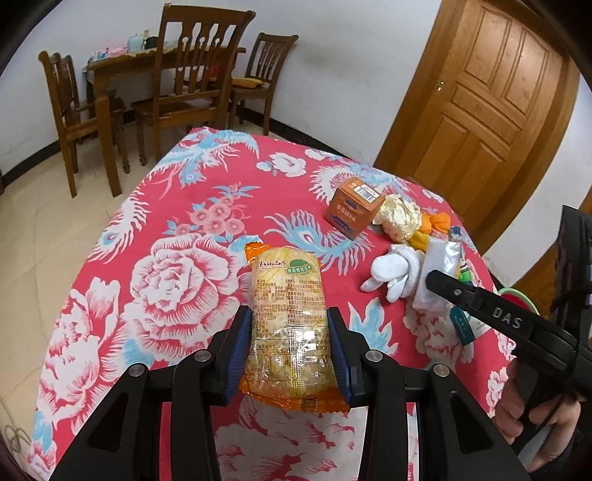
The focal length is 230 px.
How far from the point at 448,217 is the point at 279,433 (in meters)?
0.332

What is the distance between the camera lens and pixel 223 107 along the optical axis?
3.569 feet

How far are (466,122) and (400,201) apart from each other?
4.788 ft

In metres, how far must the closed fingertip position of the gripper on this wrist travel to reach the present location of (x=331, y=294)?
0.076

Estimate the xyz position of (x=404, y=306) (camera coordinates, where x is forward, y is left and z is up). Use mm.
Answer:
(208, -116, -54)

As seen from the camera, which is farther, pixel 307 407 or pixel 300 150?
pixel 300 150

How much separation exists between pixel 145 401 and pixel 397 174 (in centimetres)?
180.5

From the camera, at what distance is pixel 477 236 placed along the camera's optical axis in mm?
1182

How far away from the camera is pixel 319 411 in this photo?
8.9 centimetres

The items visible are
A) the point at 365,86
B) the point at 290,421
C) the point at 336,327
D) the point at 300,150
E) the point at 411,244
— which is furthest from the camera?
the point at 365,86

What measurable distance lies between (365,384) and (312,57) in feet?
6.175

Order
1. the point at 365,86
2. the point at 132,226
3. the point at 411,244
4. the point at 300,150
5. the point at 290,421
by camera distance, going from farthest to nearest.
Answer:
1. the point at 365,86
2. the point at 300,150
3. the point at 411,244
4. the point at 132,226
5. the point at 290,421

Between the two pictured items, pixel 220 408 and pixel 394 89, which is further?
pixel 394 89

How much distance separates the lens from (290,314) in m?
0.110

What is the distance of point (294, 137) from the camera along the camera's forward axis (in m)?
1.713

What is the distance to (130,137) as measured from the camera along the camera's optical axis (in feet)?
4.516

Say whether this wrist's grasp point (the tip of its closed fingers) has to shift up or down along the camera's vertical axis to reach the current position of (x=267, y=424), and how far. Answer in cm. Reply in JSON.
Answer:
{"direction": "down", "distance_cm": 7.6}

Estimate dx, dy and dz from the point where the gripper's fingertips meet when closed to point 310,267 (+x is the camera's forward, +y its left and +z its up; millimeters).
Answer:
(3, -12, 26)

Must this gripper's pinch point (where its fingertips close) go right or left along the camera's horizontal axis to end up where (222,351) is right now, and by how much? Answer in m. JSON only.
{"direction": "left", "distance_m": 0.026}

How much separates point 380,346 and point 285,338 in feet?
0.370

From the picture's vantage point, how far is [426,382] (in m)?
0.064

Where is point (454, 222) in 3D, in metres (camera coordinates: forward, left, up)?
(0.384, -0.340, 0.063)

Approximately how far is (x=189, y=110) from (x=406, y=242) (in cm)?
104.4

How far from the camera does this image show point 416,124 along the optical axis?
1213mm

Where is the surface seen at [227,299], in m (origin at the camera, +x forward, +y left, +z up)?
(0.170, 0.049, -0.036)

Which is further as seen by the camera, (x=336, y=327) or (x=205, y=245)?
(x=205, y=245)

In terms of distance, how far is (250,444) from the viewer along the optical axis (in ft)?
0.345
